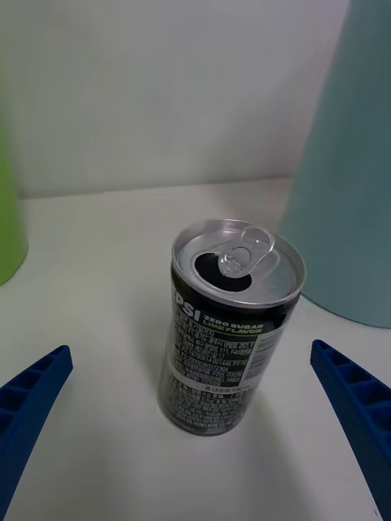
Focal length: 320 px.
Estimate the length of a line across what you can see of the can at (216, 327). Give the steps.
Real span ≈ 4.4 cm
Edges: (172, 323), (282, 334)
Span in the image = √((282 - 172)² + (334 - 323)²) = 111 px
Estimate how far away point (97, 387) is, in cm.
18.3
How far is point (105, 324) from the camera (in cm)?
22.0
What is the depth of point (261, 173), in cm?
43.8
